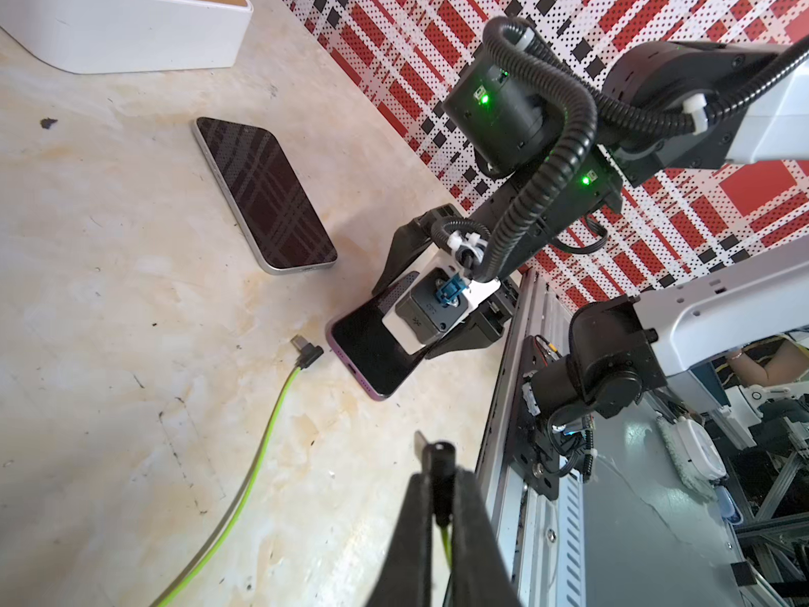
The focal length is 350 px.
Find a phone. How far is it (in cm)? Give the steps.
Position in the image: (268, 201)
Edges: (226, 121), (304, 270)
Size in pixels = sqrt((304 - 226)**2 + (270 - 121)**2) = 168 px
True size ~ 14.9 cm
Distance = focal length * true size / size in pixels = 350 * 14.9 / 168 = 31.0 cm
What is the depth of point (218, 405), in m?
0.200
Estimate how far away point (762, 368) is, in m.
1.054
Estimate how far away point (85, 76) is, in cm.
25.0
